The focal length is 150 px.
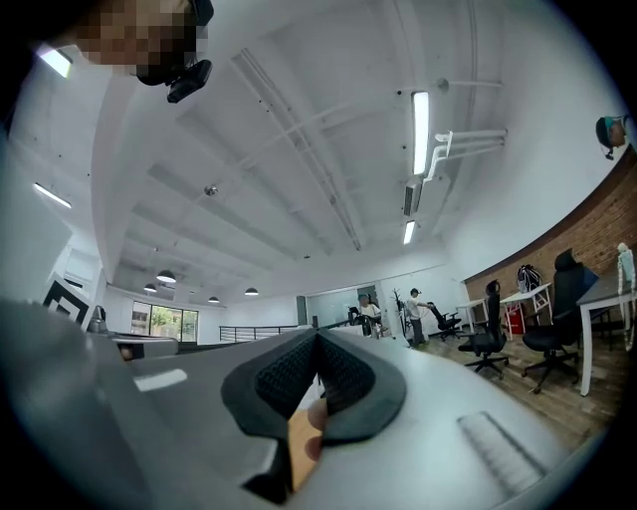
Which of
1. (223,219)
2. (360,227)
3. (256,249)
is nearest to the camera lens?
(223,219)

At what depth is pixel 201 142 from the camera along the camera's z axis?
4.818 ft

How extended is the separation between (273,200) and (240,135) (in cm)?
133.8

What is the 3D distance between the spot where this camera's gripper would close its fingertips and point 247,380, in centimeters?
6.2

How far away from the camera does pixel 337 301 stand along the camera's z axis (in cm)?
570.7

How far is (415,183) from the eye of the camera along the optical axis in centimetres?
189.0

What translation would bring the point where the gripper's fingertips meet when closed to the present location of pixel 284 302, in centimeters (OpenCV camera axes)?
(-138.6, 178.3, 550.9)

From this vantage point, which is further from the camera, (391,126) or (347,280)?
(347,280)

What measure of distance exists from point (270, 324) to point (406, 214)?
5.85 m

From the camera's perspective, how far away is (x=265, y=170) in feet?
7.31

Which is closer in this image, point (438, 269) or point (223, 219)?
point (223, 219)

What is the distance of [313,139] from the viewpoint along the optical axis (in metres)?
1.74

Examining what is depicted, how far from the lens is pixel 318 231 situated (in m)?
4.20

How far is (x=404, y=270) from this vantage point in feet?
14.37

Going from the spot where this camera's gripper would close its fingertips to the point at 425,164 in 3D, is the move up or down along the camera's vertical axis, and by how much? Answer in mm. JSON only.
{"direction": "up", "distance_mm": 1327}

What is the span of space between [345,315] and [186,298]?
20.673 ft

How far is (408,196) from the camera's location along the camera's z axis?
7.172 ft

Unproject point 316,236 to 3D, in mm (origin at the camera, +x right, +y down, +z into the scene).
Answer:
(-113, -552, 4364)

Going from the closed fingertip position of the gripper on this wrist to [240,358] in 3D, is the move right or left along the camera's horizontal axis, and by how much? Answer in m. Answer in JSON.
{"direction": "left", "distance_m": 0.031}

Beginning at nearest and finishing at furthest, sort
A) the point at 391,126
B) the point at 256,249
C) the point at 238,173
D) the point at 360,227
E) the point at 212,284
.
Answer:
the point at 391,126
the point at 238,173
the point at 360,227
the point at 256,249
the point at 212,284

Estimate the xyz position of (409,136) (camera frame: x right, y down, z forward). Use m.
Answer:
(1.356, -1.792, 1.712)

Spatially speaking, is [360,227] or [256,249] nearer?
[360,227]

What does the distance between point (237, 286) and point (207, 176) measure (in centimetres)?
585.9

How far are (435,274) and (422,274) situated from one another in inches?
16.12

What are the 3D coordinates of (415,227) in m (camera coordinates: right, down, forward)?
(2.597, -0.754, 3.630)

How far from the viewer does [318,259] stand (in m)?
5.68

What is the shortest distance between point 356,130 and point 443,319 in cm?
451.1
